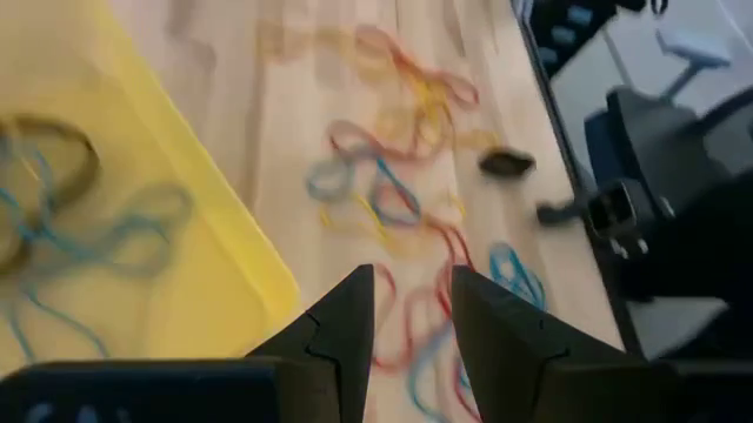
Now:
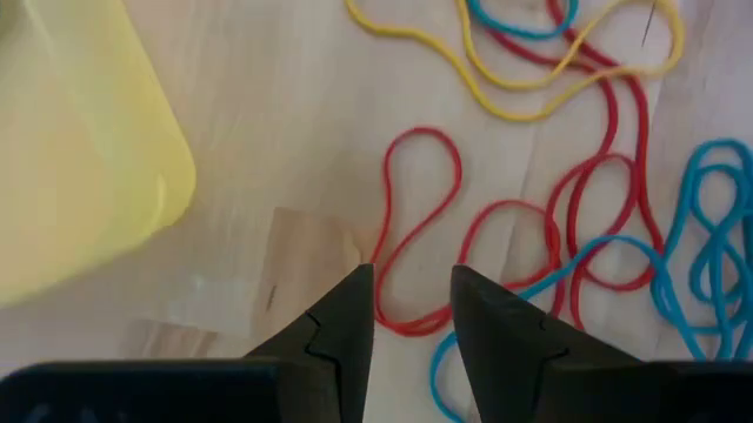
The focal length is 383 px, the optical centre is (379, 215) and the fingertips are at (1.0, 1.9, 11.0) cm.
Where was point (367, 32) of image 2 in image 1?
[333, 229]
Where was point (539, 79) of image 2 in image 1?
[412, 233]
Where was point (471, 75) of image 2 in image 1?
[383, 238]
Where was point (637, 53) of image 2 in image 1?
[450, 216]
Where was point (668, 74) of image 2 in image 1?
[464, 222]
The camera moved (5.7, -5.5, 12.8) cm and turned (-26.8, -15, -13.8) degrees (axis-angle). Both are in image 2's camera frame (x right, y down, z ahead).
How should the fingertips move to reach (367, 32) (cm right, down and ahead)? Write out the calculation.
Match in image 1: (333, 229)
Lens distortion: small
With the camera's turn undone = (333, 229) rotated by (26.8, 15, 13.8) degrees = (457, 39)
Disparity in x = 457 − 367 = 90 px
Pixels from centre = 457 − 379 = 78 px
Depth = (focal length × move right − pixels from centre × move ahead) ÷ disparity = (383 × 5.7 − 78 × 12.8) ÷ 90 = (2183.1 − 998.4) ÷ 90 = 1184.7 ÷ 90 = 13.2 cm
Right of the camera = (x − centre x) × depth ÷ focal length = (367 − 379) × 13.2 ÷ 383 = -0.4 cm
Down from the camera = (y − centre y) × depth ÷ focal length = (32 − 215) × 13.2 ÷ 383 = -6.3 cm
Offset = (right, down, depth) − fingertips = (-0.4, -6.3, 13.2) − (1.0, 1.9, 11.0) = (-1.4, -8.2, 2.2) cm
Between the fingers? no
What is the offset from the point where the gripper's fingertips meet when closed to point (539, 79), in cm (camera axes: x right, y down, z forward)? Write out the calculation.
Match in image 1: (412, 233)
Lens distortion: small, but the point shifts too little to triangulate reliably
Depth ≈ 14.0 cm
Right of the camera = (x − centre x) × depth ÷ focal length = (539 − 379) × 14.0 ÷ 383 = 5.8 cm
Down from the camera = (y − centre y) × depth ÷ focal length = (79 − 215) × 14.0 ÷ 383 = -5.0 cm
Offset = (right, down, depth) − fingertips = (5.8, -5.0, 14.0) − (1.0, 1.9, 11.0) = (4.8, -6.9, 3.0) cm
Between the fingers? no
